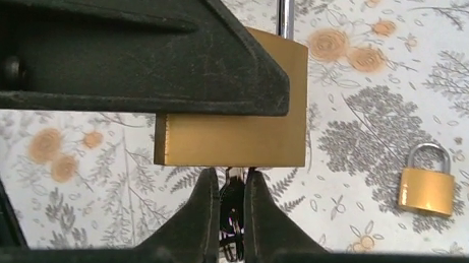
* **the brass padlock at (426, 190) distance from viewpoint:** 0.290 meters.
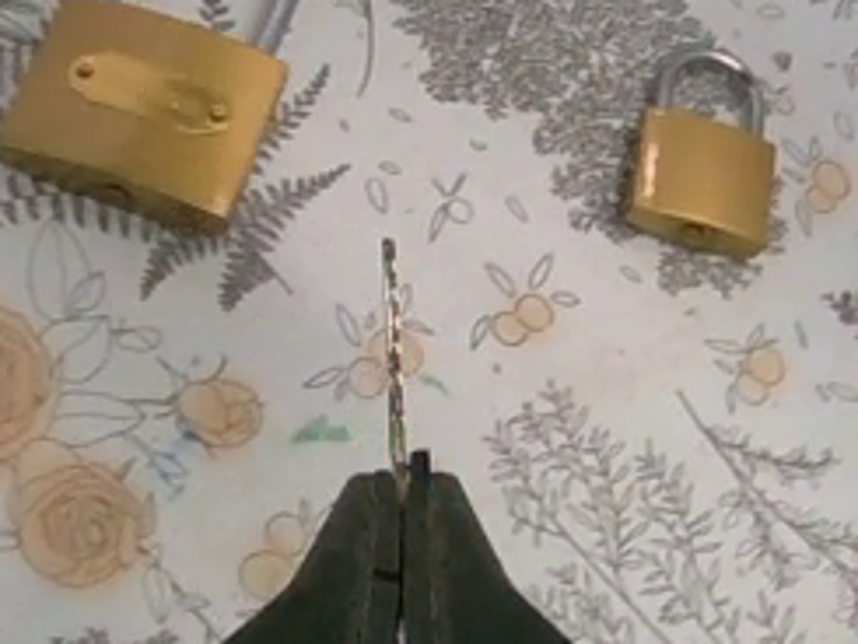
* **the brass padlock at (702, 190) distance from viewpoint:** 0.345 meters.
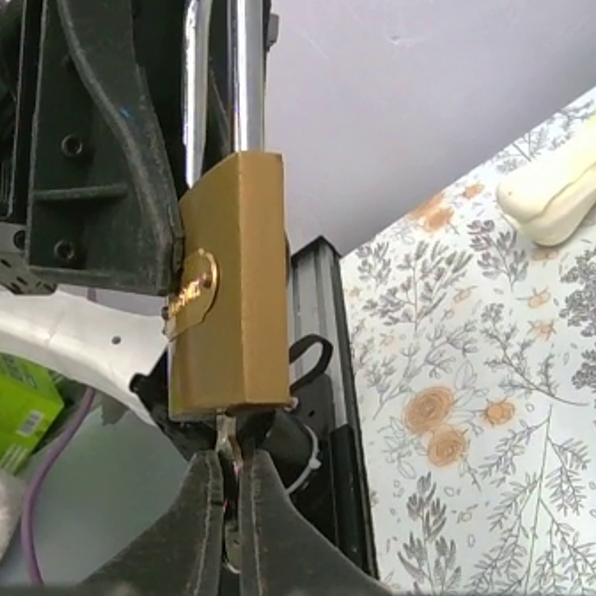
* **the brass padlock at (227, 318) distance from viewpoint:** 0.123 meters.
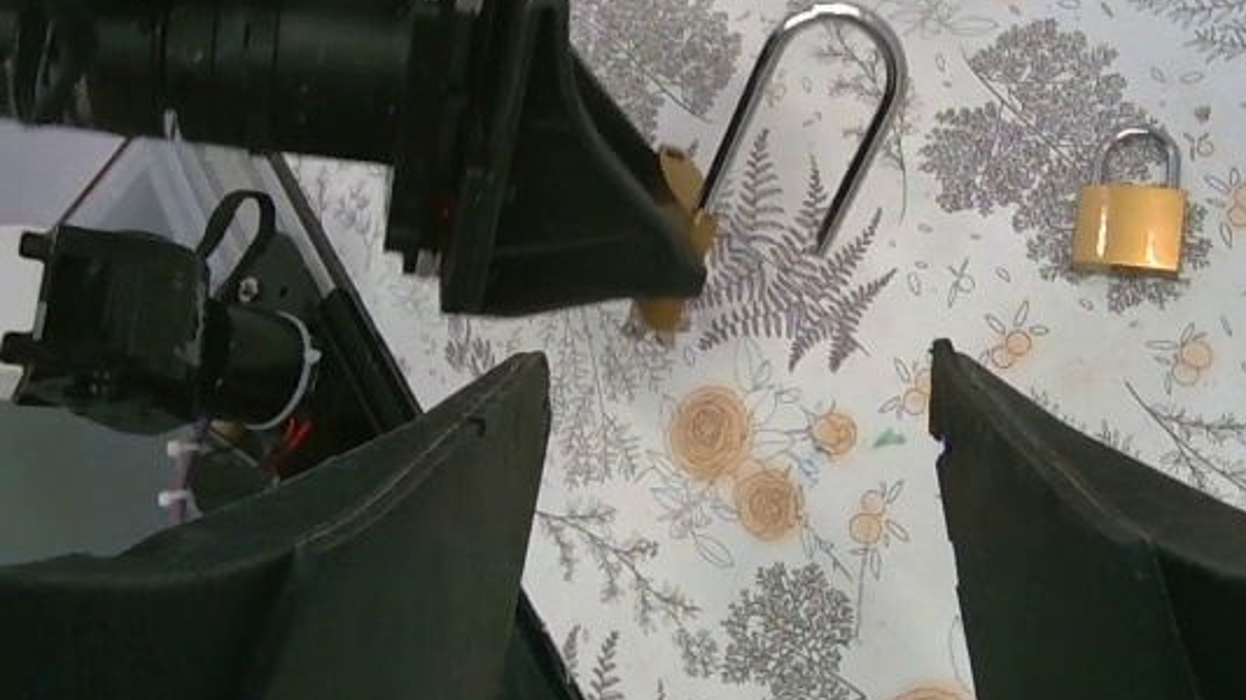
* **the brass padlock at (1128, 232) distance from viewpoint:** 0.326 meters.
